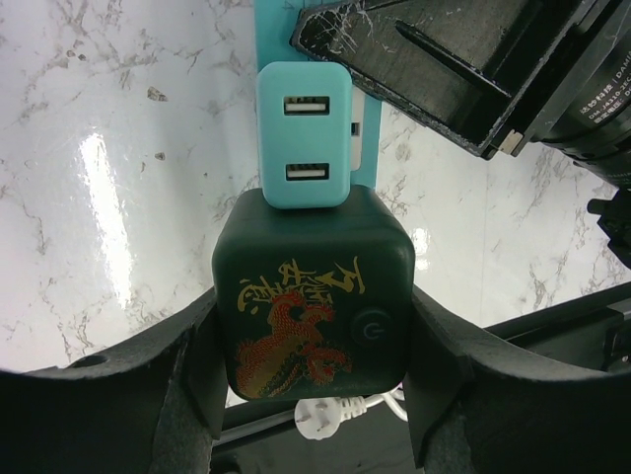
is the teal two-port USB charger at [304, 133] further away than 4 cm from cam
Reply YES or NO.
YES
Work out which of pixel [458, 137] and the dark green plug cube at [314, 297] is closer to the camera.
dark green plug cube at [314, 297]
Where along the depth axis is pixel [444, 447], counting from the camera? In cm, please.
8.9
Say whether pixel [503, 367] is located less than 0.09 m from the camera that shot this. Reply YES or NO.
YES
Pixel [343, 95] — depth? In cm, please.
10.3
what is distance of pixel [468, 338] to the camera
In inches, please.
3.5
